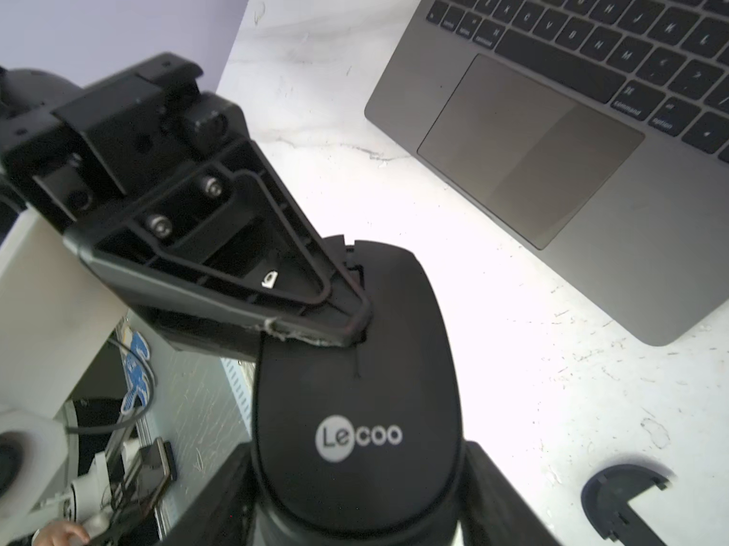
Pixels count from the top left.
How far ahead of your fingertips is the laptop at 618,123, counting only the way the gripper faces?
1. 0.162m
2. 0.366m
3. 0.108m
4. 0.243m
1
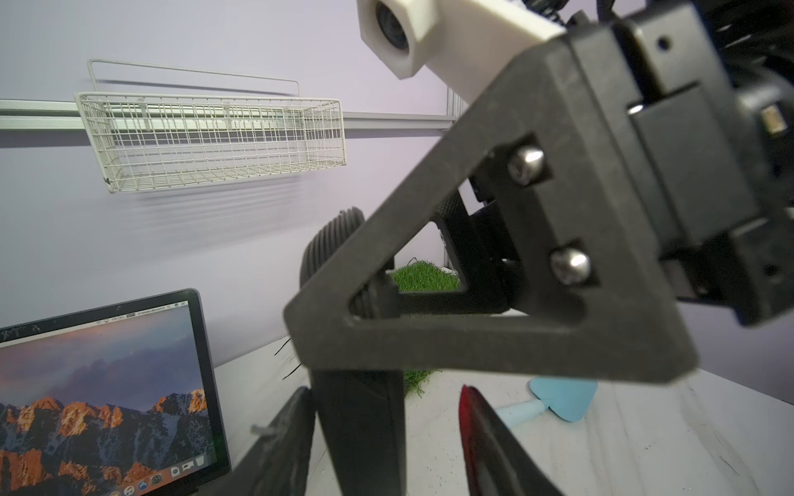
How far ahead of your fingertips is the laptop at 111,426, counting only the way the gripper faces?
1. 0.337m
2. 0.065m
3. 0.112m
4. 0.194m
3
